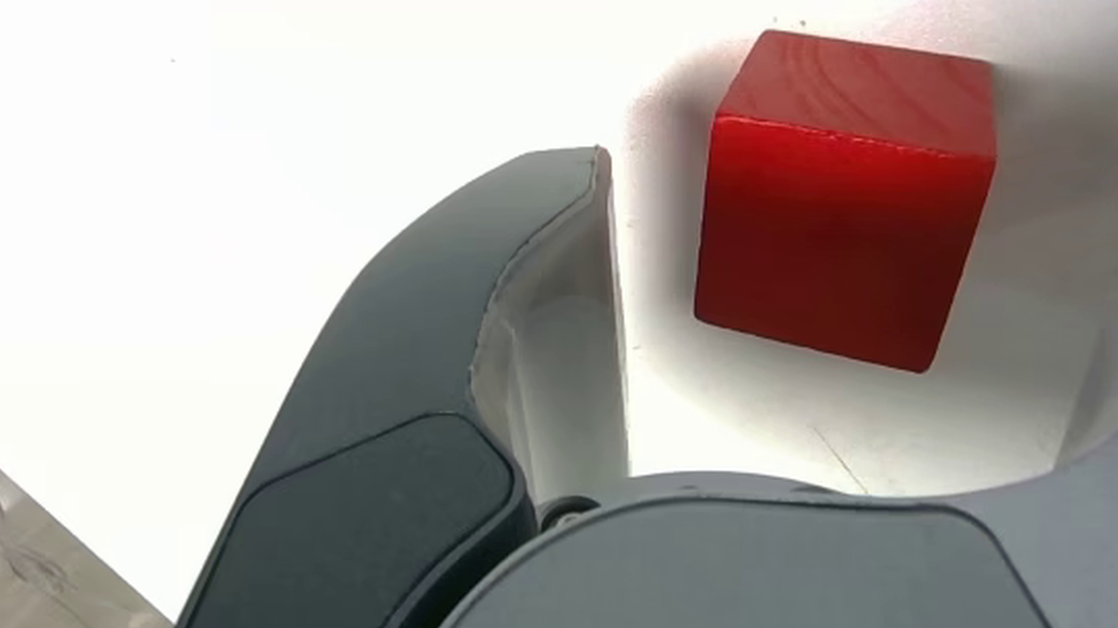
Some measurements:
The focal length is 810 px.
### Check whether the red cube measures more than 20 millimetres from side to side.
yes

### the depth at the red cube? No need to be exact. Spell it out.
one hundred seventeen millimetres

